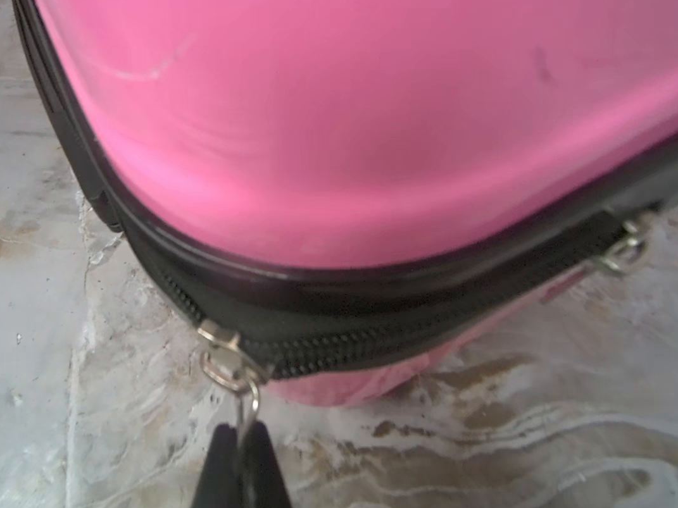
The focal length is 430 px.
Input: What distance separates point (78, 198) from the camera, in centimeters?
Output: around 24.6 centimeters
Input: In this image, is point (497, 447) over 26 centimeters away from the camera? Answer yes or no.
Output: no
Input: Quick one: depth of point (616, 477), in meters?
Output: around 0.198 meters
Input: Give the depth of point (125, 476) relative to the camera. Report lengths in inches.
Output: around 7.1 inches
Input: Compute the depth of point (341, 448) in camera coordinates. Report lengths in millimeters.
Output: around 194 millimeters
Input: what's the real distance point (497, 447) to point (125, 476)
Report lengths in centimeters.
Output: around 15.6 centimeters
